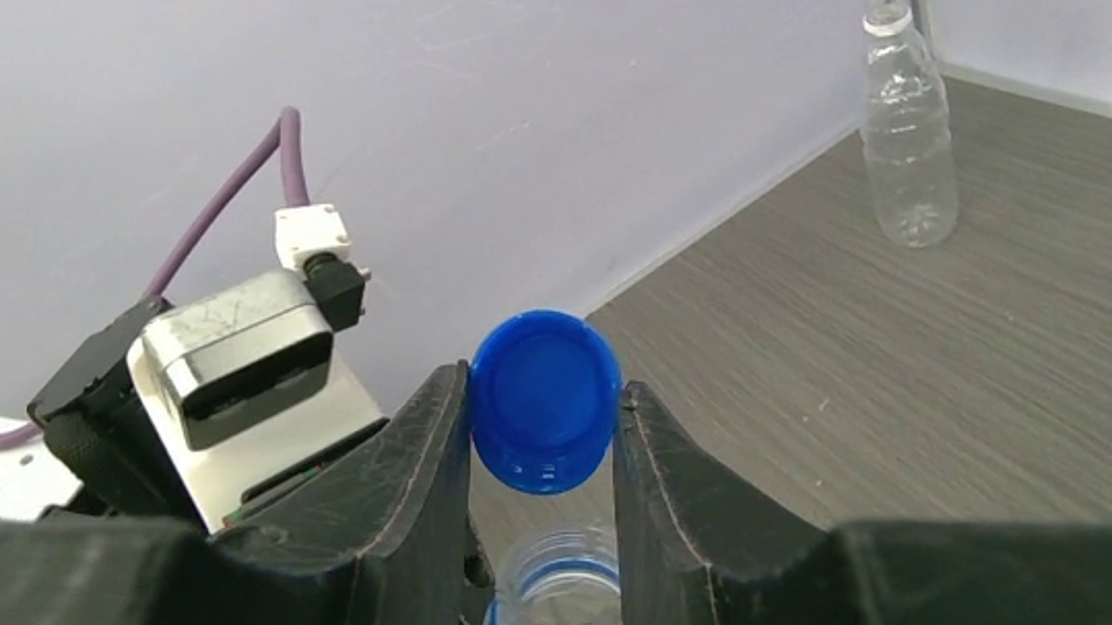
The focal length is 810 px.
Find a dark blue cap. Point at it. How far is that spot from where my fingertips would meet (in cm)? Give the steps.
Where the fingertips would meet: at (542, 396), depth ≈ 14.9 cm
Dark blue cap: at (543, 392), depth ≈ 14.0 cm
Ahead = object depth - fingertip depth = 14.0 - 14.9 = -0.9 cm
Right of the fingertips ≈ 0.0 cm
Down from the fingertips ≈ -0.2 cm
Straight-line distance = √(ahead² + right² + down²) = √((-0.9)² + 0.0² + (-0.2)²) = 0.9 cm
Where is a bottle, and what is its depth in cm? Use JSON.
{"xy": [906, 128], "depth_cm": 58.5}
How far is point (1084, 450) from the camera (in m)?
0.48
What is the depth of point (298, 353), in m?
0.21
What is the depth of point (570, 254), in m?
0.81
